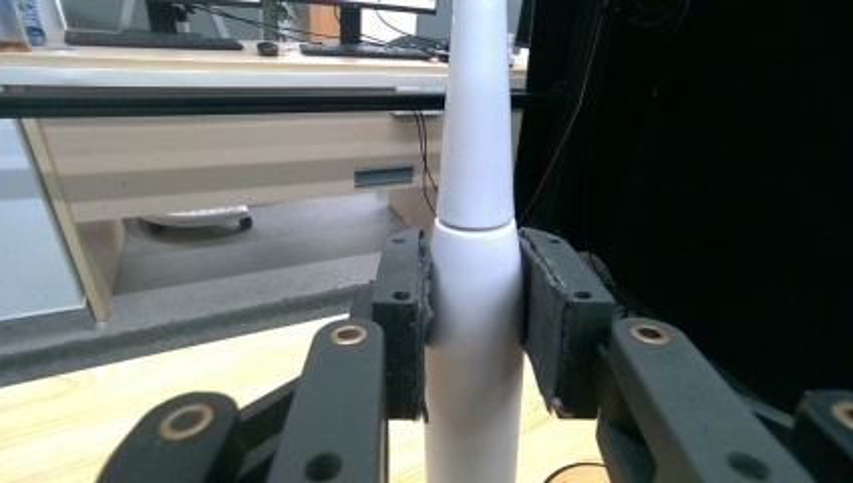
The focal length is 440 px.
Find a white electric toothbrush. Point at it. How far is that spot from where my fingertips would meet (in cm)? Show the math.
Where the fingertips would meet: pixel (464, 270), depth ≈ 11.4 cm
White electric toothbrush: pixel (473, 333), depth ≈ 9.6 cm
Ahead = object depth - fingertip depth = 9.6 - 11.4 = -1.8 cm
Right of the fingertips ≈ 0.1 cm
Down from the fingertips ≈ 1.3 cm
Total distance = √(ahead² + right² + down²) = √((-1.8)² + 0.1² + 1.3²) = 2.2 cm
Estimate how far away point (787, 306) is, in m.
0.998
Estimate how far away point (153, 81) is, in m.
0.982
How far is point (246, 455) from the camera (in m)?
0.062
